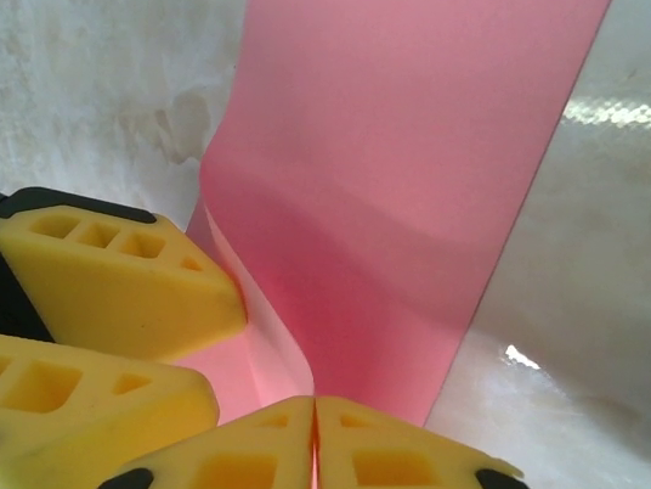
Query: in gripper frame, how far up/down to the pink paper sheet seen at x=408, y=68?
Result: The up/down move of the end effector in its own frame that lines it up with the pink paper sheet seen at x=408, y=68 is 6.0 centimeters up.
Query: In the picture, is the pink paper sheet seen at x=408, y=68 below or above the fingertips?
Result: In the picture, the pink paper sheet seen at x=408, y=68 is above the fingertips.
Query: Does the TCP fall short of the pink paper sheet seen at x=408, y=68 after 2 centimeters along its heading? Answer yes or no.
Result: Yes.
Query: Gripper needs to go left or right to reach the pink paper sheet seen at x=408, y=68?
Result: To grasp the pink paper sheet seen at x=408, y=68, the jaws have to slide right.
